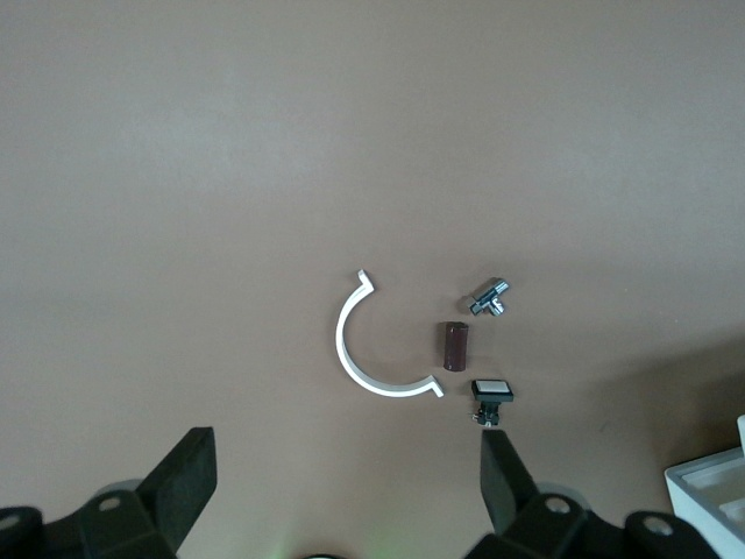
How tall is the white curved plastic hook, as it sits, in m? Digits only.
0.022
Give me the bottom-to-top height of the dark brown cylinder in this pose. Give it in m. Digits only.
0.026
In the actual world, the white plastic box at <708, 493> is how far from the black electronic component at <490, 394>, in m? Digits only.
0.335
